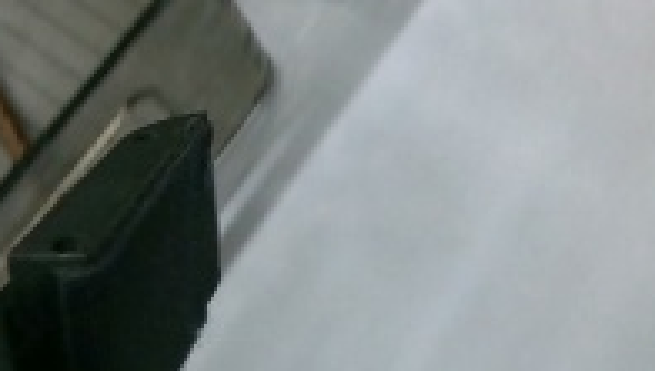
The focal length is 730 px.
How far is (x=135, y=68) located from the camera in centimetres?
16.1

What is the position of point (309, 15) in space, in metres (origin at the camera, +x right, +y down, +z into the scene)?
(-0.006, -0.055, 0.232)

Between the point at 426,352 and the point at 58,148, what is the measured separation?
10.8cm

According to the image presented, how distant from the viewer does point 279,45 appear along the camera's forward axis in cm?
23.1

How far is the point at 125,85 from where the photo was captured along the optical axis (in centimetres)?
16.1

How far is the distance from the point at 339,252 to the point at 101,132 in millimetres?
78

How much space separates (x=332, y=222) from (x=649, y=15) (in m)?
0.116

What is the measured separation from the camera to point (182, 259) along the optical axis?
90 millimetres

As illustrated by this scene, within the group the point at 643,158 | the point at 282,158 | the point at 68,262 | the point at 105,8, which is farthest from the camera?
the point at 105,8

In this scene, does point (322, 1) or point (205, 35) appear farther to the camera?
point (322, 1)

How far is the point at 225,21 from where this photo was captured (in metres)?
0.182

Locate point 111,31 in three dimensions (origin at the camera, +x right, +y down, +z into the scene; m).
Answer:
(-0.070, -0.051, 0.242)

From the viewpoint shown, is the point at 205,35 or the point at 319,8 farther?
the point at 319,8

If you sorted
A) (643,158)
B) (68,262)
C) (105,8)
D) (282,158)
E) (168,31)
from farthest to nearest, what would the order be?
1. (105,8)
2. (282,158)
3. (643,158)
4. (168,31)
5. (68,262)

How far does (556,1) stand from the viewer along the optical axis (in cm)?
21.8

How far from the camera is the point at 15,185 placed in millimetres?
151

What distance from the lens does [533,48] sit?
0.708ft

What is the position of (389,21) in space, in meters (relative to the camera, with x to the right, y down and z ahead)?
(0.020, -0.052, 0.227)

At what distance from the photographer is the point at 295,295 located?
21.2 cm

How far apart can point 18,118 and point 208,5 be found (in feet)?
0.330

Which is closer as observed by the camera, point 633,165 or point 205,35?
point 205,35

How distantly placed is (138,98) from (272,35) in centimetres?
7.3

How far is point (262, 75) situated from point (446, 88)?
5.6 centimetres
